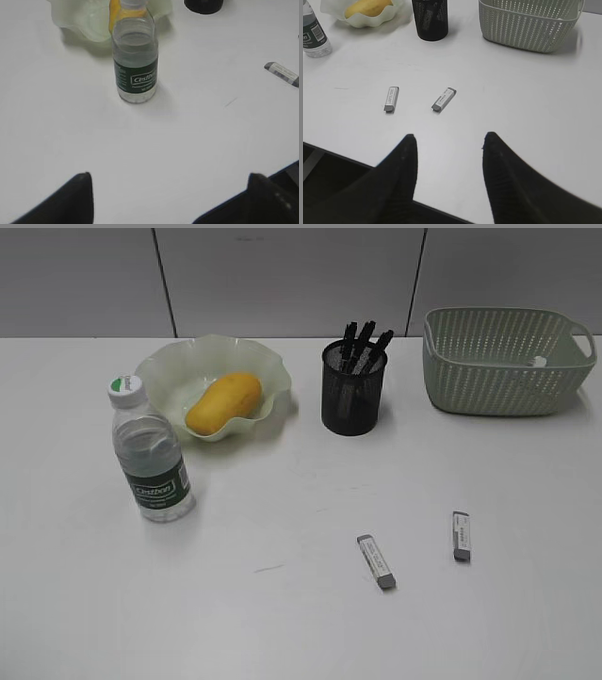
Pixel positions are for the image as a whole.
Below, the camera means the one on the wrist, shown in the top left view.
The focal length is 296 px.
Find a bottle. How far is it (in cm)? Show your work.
Location: (135, 49)
Opposite edges: (112, 44), (157, 39)
Size in the image = sqrt((157 - 112)**2 + (44 - 39)**2) = 45 px
Actual size ~ 5.6 cm
Distance from the camera = focal length * actual size / size in the image = 296 * 5.6 / 45 = 36.8 cm
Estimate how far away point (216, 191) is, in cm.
36.5
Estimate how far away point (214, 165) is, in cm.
38.6
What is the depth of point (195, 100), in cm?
44.9
